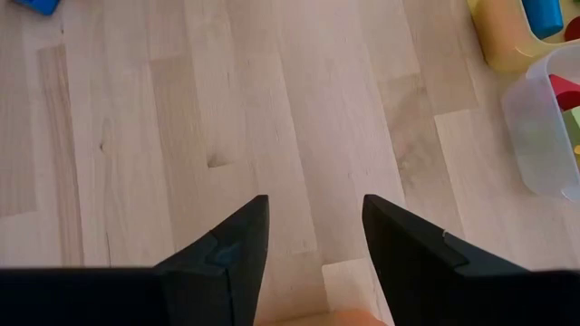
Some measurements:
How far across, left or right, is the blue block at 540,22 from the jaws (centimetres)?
right by 22.7
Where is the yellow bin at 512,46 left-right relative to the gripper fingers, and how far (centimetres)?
right by 18.7
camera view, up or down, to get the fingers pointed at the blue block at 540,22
up
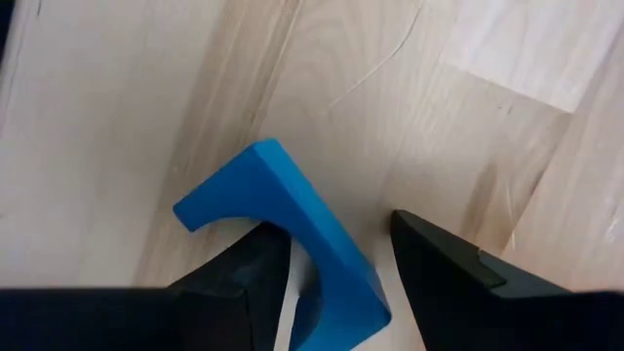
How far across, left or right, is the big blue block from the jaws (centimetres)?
left by 2.6
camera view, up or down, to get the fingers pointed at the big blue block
up
